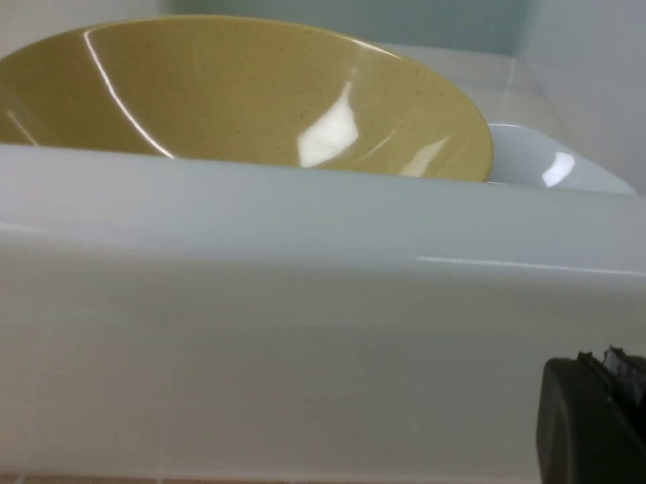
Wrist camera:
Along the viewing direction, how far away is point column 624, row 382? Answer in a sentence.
As far as I can tell, point column 624, row 382 is 99mm from the camera.
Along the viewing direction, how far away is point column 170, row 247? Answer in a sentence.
As far as I can tell, point column 170, row 247 is 123mm from the camera.
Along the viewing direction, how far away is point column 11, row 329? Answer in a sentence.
As far as I can tell, point column 11, row 329 is 139mm from the camera.
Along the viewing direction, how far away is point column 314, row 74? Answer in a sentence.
As far as I can tell, point column 314, row 74 is 369mm from the camera.
